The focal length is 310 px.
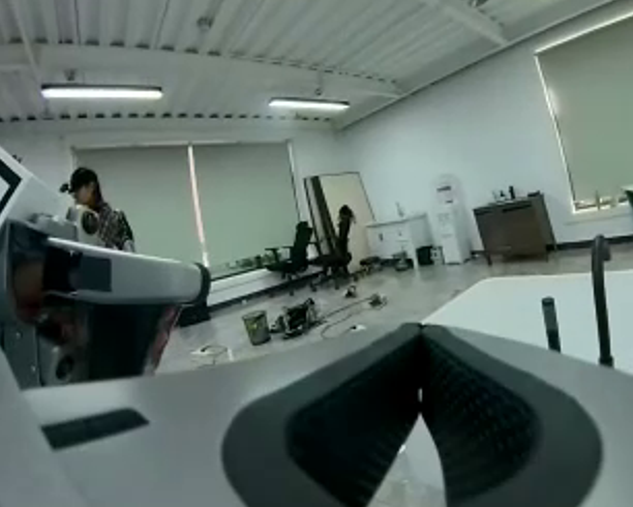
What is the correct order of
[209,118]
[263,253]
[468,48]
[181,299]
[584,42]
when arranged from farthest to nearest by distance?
[263,253] > [209,118] > [468,48] > [584,42] > [181,299]

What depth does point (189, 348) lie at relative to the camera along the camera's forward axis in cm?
350.5

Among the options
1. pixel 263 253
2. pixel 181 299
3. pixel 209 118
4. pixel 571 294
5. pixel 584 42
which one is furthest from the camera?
pixel 263 253

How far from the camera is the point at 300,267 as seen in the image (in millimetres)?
5154

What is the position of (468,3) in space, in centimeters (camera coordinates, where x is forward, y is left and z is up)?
(215.3, -138.7, 247.5)

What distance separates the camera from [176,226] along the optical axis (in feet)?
16.169

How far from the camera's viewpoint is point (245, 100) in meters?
4.270

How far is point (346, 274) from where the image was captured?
17.062 feet

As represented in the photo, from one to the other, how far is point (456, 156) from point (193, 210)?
13.523 ft

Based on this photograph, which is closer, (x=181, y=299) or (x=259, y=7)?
(x=181, y=299)

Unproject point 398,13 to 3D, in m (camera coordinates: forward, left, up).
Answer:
(2.381, -0.672, 2.337)

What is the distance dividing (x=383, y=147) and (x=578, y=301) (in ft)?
15.403

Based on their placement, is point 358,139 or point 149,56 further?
point 358,139

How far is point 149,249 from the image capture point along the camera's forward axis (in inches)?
187.29

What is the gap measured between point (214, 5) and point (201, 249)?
3623 mm

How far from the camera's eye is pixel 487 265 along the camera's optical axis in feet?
11.759

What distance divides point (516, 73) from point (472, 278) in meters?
2.719

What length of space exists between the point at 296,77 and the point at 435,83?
83.41 inches

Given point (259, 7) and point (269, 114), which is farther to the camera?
point (269, 114)

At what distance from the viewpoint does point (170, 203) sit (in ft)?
15.982

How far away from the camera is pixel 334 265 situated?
494.3 cm

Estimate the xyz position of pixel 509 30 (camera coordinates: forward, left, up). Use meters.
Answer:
(2.547, -2.205, 2.639)

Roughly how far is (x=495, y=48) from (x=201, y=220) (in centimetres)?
495.5
